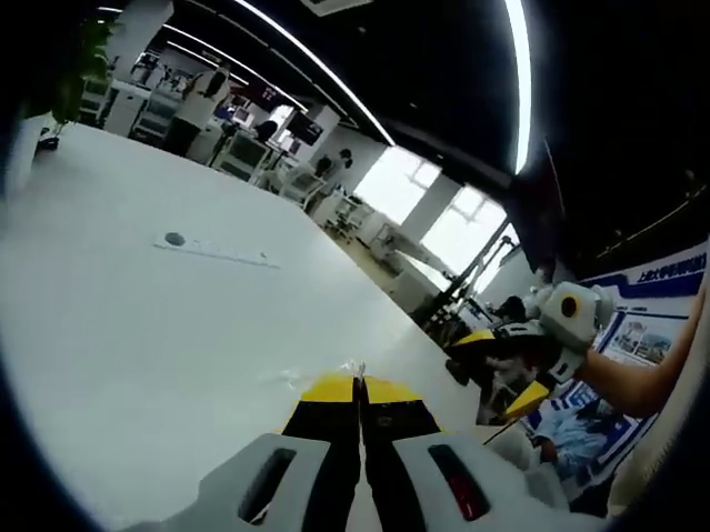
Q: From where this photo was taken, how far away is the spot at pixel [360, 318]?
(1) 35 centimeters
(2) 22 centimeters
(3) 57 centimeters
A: 3
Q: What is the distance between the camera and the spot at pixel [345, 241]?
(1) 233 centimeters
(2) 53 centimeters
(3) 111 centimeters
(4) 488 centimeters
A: 4
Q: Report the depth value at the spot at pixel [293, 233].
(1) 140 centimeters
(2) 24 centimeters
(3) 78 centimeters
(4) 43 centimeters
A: 3
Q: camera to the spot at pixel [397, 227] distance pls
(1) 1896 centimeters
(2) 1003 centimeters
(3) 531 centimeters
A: 3
